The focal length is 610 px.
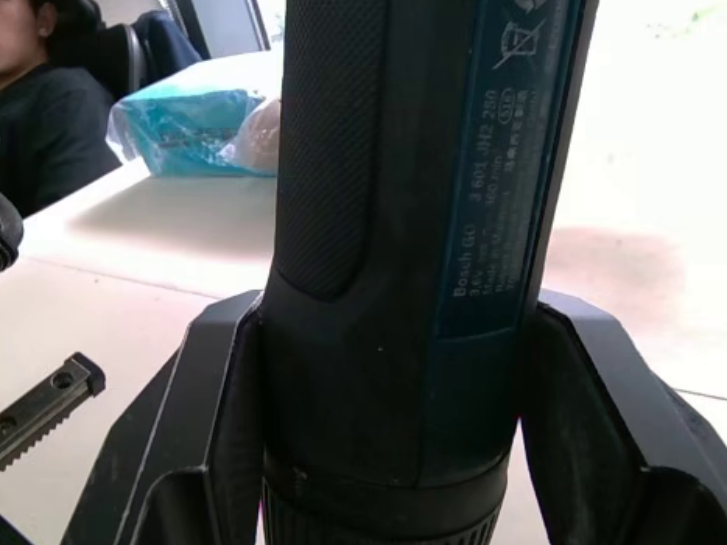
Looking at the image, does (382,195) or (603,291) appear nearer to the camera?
(382,195)

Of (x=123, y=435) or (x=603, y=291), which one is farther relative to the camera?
(x=603, y=291)

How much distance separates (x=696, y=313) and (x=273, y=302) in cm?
26.5

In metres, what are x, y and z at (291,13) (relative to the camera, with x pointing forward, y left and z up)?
(0.068, 0.008, 0.029)

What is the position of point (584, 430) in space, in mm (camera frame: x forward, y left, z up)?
(68, -24, -18)

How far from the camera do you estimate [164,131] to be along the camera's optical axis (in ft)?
2.076

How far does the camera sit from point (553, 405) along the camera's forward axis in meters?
0.075

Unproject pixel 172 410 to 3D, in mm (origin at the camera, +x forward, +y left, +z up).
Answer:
(64, 21, -15)

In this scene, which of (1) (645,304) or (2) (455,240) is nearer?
(2) (455,240)

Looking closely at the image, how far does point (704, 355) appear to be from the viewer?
0.863ft

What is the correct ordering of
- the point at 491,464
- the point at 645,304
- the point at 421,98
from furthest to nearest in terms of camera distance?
the point at 645,304, the point at 491,464, the point at 421,98

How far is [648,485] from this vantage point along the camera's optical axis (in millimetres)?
60

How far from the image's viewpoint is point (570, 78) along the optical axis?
2.57 inches

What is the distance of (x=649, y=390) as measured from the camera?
6.6 cm

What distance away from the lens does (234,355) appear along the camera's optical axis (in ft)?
0.239

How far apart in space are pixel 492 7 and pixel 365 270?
0.029 metres

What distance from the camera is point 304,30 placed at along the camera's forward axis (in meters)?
0.066

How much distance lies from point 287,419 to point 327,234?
0.089 ft

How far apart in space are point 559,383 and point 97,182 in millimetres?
755

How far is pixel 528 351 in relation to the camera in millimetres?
80

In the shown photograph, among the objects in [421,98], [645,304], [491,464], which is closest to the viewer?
[421,98]

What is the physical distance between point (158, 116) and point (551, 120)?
2.055 ft
